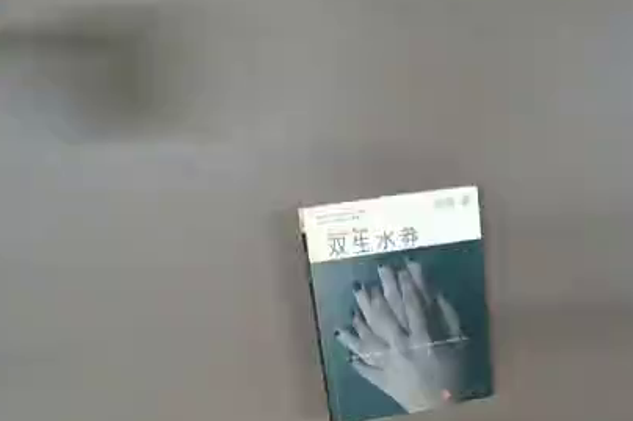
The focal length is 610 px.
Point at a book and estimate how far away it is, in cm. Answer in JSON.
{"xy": [398, 293], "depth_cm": 57.1}
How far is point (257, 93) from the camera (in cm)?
56.0
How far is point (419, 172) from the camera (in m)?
0.575
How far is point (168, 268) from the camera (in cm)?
59.9
